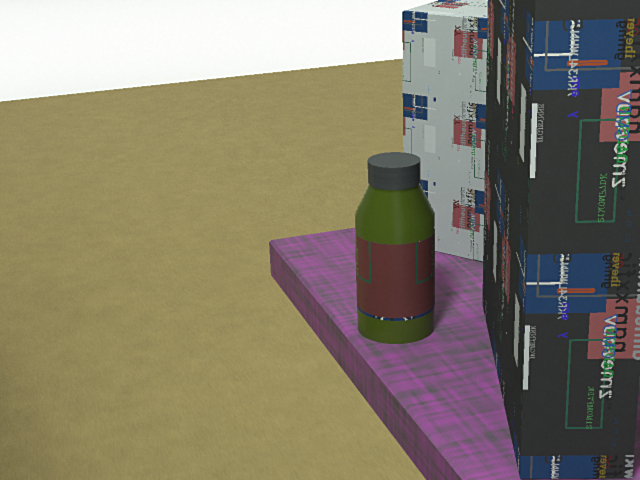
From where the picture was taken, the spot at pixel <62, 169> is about 3.8 m away.
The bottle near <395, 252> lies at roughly 0.6 m from the camera.
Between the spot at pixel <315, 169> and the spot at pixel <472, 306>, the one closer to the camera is the spot at pixel <472, 306>.
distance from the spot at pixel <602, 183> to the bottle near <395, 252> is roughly 0.2 m
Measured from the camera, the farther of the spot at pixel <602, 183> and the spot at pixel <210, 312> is the spot at pixel <210, 312>.
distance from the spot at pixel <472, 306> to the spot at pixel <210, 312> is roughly 2.0 m
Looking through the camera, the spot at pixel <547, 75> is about 0.5 m away.
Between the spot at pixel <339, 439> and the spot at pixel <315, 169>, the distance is 1.7 m.
